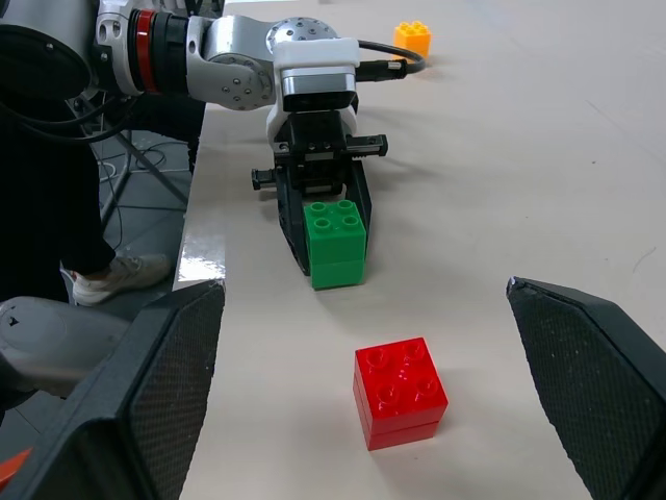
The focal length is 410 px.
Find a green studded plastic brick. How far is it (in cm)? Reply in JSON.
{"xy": [336, 231], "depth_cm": 21.8}
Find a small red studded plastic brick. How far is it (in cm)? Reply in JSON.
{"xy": [401, 390], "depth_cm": 16.0}
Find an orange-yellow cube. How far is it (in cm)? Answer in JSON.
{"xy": [412, 36], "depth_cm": 43.0}
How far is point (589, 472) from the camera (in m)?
0.072
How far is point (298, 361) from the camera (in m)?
0.214
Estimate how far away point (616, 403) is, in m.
0.065
